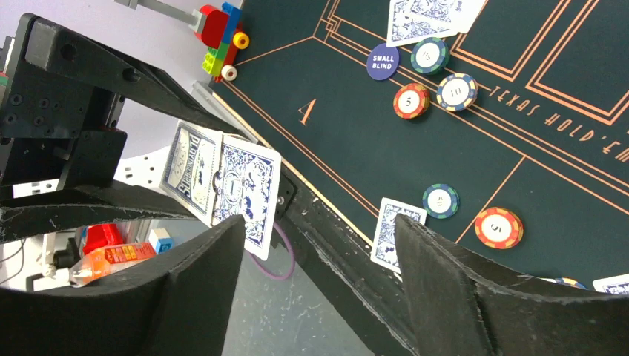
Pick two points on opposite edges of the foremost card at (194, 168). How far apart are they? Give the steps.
Physical size ≈ 6.3 cm
Edges: (184, 206), (205, 128)
Apparent size = √((205 − 184)² + (206 − 128)²) = 81 px
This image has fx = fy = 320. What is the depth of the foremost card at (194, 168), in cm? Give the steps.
Distance = focal length × physical size ÷ apparent size = 320 × 6.3 ÷ 81 = 24.9 cm
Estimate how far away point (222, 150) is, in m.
0.214
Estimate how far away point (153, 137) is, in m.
0.732
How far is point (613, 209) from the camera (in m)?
0.278
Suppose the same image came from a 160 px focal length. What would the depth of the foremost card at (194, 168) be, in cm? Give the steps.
Distance = focal length × physical size ÷ apparent size = 160 × 6.3 ÷ 81 = 12.4 cm
